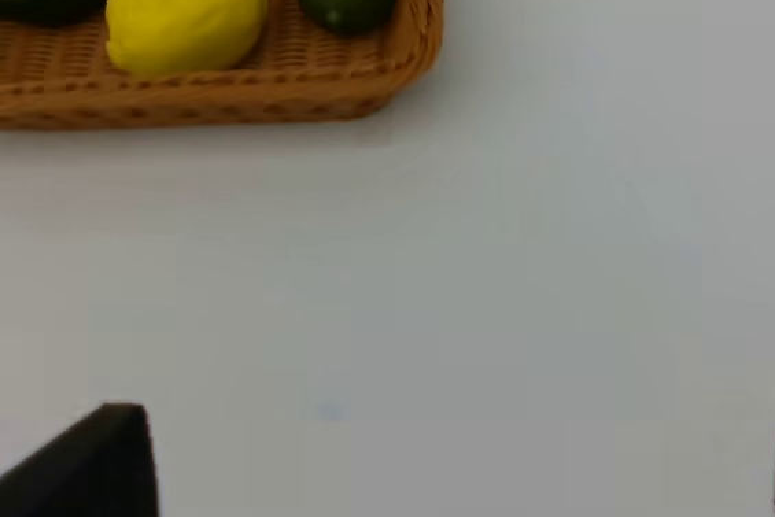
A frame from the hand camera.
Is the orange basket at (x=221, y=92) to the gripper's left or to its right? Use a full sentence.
Compared with the jaws, the orange basket at (x=221, y=92) is off to the left.

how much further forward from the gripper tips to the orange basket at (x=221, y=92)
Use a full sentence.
The forward offset of the orange basket at (x=221, y=92) from the gripper's fingertips along the gripper's pointing direction is 0.305 meters.

